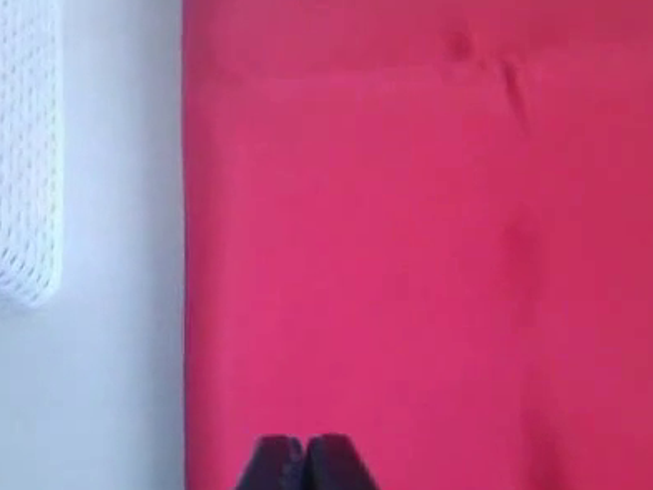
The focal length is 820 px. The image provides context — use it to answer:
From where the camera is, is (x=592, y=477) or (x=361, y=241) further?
(x=361, y=241)

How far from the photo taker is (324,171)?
33.5 cm

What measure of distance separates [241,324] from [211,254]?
0.032m

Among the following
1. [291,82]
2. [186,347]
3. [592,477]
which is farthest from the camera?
[291,82]

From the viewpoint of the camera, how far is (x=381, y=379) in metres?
0.300

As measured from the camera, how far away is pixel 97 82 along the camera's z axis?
1.294 ft

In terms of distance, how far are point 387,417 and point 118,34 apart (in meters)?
0.236

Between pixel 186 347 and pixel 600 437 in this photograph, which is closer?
pixel 600 437

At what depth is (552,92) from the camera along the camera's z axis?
336 millimetres

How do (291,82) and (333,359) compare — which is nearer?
(333,359)

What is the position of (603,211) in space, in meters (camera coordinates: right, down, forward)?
(0.104, -0.012, 0.314)

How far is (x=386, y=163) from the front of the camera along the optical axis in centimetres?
33.3

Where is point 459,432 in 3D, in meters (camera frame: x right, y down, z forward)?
(0.047, 0.066, 0.289)

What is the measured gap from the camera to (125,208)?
1.198 feet

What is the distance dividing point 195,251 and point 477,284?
0.367 ft

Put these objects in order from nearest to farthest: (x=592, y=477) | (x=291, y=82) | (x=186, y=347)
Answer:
(x=592, y=477) < (x=186, y=347) < (x=291, y=82)

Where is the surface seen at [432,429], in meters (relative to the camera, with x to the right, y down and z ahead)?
(0.038, 0.065, 0.290)

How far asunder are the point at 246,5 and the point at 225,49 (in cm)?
2.3

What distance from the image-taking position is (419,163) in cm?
33.2

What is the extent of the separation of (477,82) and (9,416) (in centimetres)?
23.8

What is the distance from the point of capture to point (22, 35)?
1.167ft

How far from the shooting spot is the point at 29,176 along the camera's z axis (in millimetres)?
339
